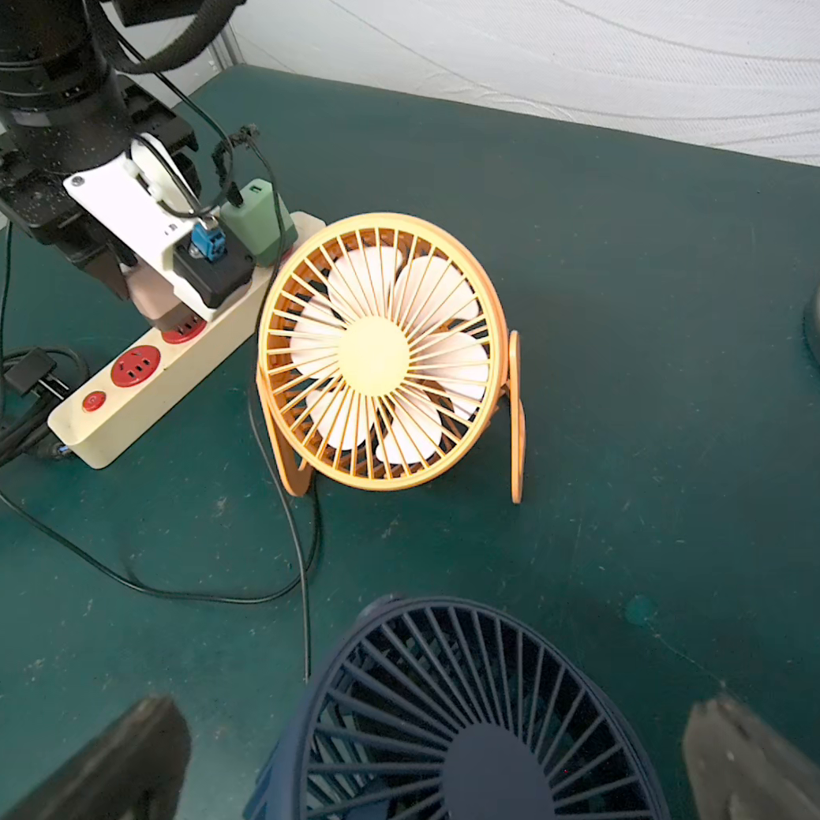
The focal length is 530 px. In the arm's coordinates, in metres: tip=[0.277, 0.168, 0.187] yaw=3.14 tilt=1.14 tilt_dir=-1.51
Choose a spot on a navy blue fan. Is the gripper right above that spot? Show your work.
Navy blue fan: at (471, 769)
Spot straight below the gripper: (462, 792)
Error right in the image: about 0.002 m
Error up in the image: about 0.006 m
Image right, in the arm's axes = (cos(yaw), sin(yaw)) = (cos(3.14), sin(3.14)) = (-1.000, 0.002)
Image up, in the arm's axes = (-sin(yaw), cos(yaw)) = (-0.002, -1.000)
Move = error right * image right + error up * image up = 0.002 * (-1.000, 0.002) + 0.006 * (-0.002, -1.000) = (-0.002, -0.006) m
New position = tip + move = (0.277, 0.168) + (-0.002, -0.006) = (0.275, 0.162) m
Distance to move = sqrt((-0.002)^2 + (-0.006)^2) = 0.006 m
Lined up (within 0.02 m)? 0.006 < 0.02, so yes
